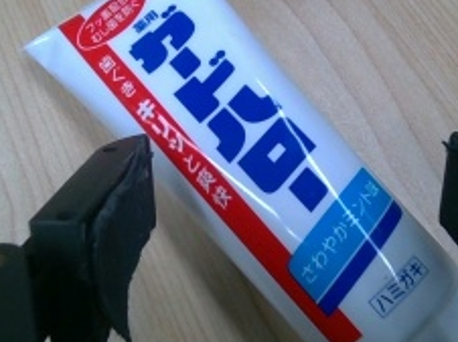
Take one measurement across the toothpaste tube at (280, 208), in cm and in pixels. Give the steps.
Physical size ≈ 3.8 cm
Endpoints: (229, 253), (350, 149)
Size in the image = √((350 - 229)² + (253 - 149)²) = 160 px
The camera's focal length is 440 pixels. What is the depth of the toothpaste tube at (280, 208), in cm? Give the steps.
Distance from the camera = focal length · physical size / size in the image = 440 · 3.8 / 160 = 10.4 cm
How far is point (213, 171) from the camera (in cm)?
10.7
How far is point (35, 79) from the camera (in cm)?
13.9
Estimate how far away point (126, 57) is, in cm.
12.2
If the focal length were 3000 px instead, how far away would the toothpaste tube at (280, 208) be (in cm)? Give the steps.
Distance from the camera = focal length · physical size / size in the image = 3000 · 3.8 / 160 = 71.2 cm
